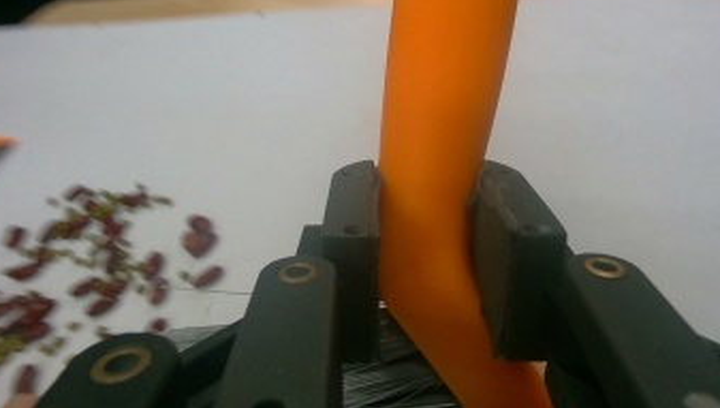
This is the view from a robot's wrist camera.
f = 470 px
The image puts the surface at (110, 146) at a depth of 32.8 cm.
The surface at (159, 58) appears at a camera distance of 40.2 cm.
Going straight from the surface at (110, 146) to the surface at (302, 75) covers 14.0 cm.
